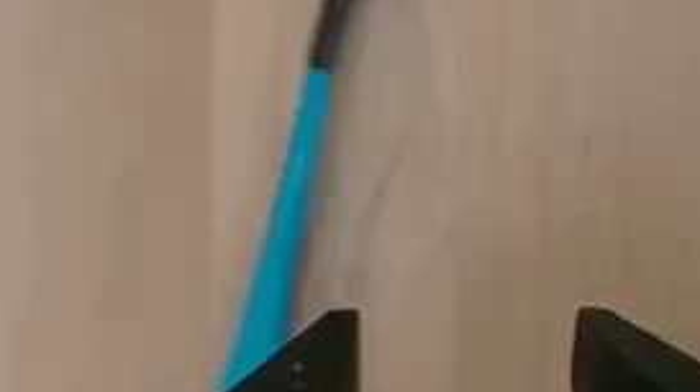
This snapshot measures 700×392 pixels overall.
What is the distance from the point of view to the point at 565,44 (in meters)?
0.138

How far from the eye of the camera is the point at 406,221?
145 mm

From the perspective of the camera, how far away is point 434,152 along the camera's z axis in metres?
0.144

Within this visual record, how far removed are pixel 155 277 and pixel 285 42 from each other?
5.0cm

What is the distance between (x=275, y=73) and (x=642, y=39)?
6.4 cm

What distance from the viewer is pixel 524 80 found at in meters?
0.140

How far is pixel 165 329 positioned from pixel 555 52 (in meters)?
0.087

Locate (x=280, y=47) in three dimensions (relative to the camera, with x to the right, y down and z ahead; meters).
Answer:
(-0.012, -0.027, 0.153)

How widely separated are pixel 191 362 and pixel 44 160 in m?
0.050

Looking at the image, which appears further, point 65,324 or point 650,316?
point 65,324

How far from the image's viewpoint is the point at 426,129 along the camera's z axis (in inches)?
5.68

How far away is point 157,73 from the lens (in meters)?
0.160

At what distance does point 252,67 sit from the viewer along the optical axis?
15.4 cm

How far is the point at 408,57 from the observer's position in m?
0.146

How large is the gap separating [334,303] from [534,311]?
0.116ft

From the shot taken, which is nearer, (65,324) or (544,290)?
(544,290)

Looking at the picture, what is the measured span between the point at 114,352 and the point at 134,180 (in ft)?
0.108

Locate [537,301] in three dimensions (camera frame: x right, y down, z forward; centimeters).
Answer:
(3.2, 1.8, 13.8)

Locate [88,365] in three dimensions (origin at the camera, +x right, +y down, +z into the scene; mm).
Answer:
(-50, 33, 162)

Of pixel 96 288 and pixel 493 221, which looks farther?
pixel 96 288

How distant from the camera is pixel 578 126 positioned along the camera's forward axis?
0.137m
